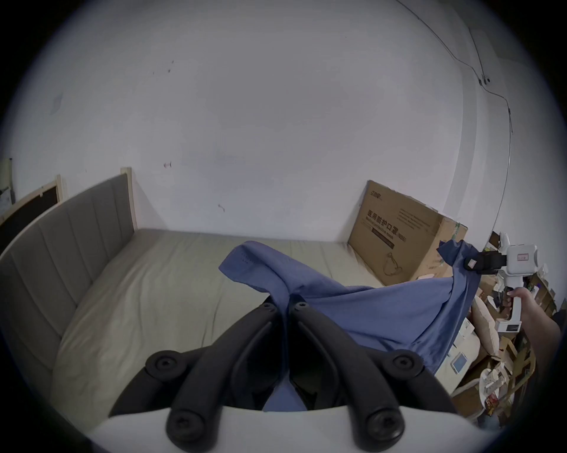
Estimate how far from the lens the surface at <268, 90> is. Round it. about 27 in
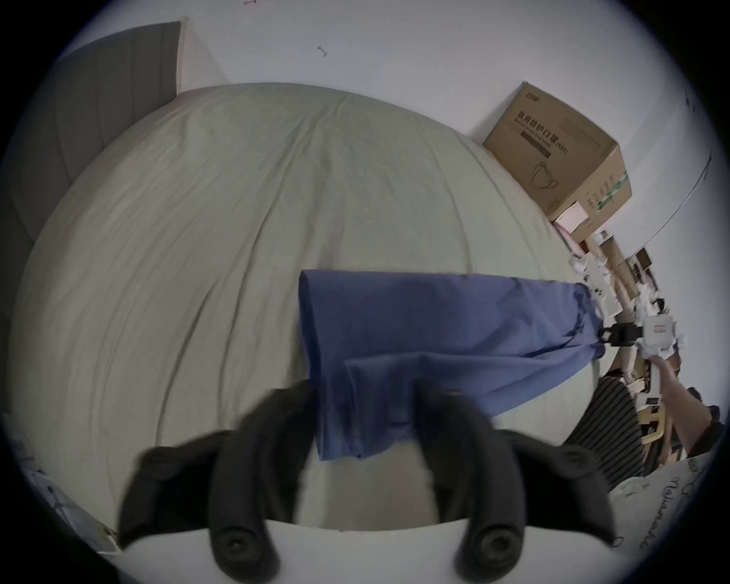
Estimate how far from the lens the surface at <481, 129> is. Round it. about 33 in
